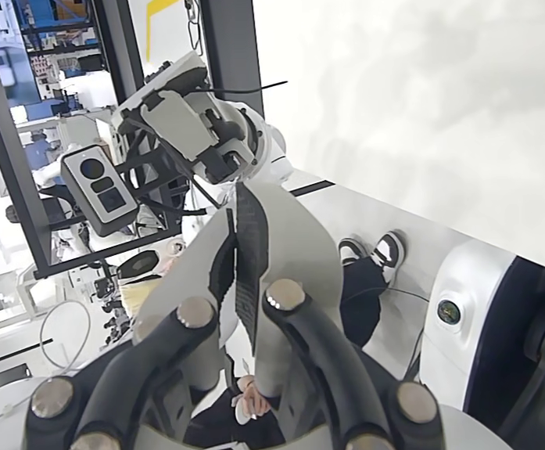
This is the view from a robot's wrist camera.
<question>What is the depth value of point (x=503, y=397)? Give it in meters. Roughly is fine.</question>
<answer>0.77 m</answer>
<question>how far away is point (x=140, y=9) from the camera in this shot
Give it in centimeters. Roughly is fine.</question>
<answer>287 cm</answer>
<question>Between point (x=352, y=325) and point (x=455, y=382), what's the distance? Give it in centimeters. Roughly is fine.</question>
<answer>42 cm</answer>
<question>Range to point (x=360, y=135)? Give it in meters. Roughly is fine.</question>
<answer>0.48 m</answer>
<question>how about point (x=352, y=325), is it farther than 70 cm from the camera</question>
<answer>yes</answer>
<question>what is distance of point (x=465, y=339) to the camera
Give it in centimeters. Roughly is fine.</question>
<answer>73 cm</answer>
